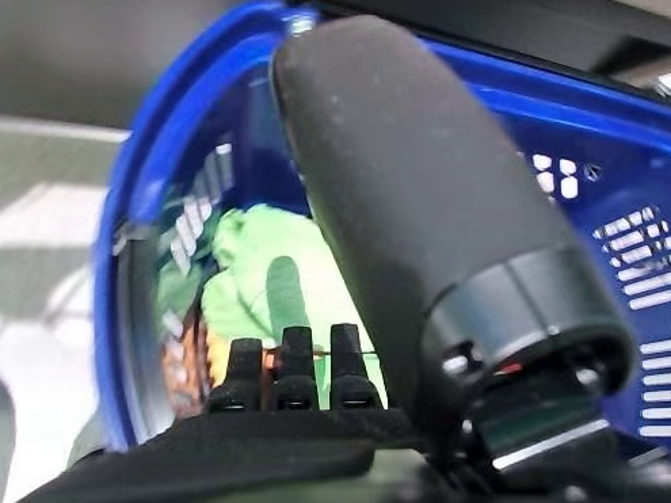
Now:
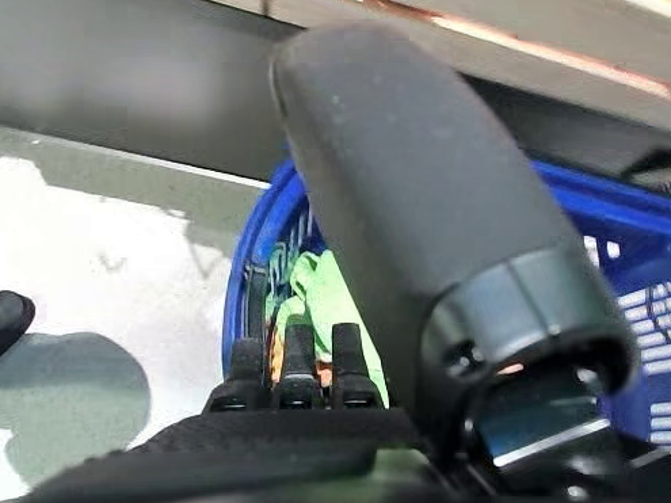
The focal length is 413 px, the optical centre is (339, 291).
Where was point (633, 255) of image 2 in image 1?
[613, 176]
